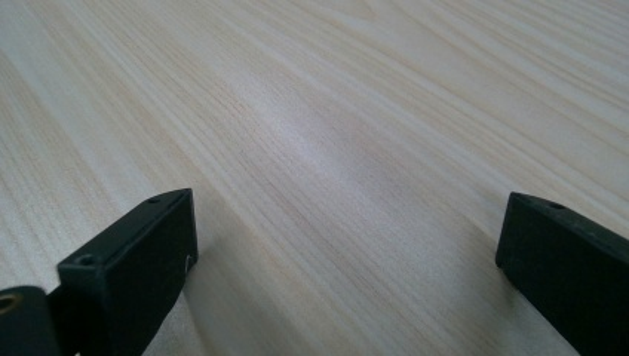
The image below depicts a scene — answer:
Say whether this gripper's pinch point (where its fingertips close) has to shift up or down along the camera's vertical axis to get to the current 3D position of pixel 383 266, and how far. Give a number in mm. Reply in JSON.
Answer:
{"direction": "down", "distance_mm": 20}

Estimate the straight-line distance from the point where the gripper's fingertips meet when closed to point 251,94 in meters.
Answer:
0.054

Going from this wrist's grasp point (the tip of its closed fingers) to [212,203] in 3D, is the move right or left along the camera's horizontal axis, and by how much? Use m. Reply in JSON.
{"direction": "left", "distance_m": 0.042}

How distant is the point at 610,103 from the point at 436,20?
0.077 meters

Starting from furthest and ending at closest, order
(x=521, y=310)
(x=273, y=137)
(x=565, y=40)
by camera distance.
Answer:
(x=565, y=40) > (x=273, y=137) > (x=521, y=310)

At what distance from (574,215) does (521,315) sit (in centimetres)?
3.6

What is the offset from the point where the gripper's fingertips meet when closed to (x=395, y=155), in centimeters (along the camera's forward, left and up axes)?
(0.2, -2.0, 1.5)

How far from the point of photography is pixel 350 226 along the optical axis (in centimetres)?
10.2

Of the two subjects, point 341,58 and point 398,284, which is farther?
point 341,58

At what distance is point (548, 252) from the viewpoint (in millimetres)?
71

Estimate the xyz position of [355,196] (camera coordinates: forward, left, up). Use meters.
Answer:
(0.107, -0.014, -0.006)

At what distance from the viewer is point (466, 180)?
0.110 meters

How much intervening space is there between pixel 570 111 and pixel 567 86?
0.013 meters

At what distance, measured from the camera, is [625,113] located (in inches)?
4.84

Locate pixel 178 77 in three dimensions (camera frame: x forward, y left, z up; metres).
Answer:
(0.132, 0.055, 0.041)

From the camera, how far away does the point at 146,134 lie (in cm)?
11.9

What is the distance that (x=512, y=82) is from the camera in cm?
13.1

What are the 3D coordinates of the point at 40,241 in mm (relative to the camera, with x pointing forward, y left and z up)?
(100, 86, -20)

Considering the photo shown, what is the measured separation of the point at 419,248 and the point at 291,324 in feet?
0.144

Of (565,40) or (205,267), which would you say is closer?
(205,267)

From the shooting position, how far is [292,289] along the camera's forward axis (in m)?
0.093

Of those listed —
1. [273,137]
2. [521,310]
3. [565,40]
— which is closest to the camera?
[521,310]

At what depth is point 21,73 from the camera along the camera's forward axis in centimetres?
13.4

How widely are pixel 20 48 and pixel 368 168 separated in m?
0.160

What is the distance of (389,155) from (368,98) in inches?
1.04

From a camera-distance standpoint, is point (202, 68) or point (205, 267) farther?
point (202, 68)

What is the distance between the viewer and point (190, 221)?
0.079 m
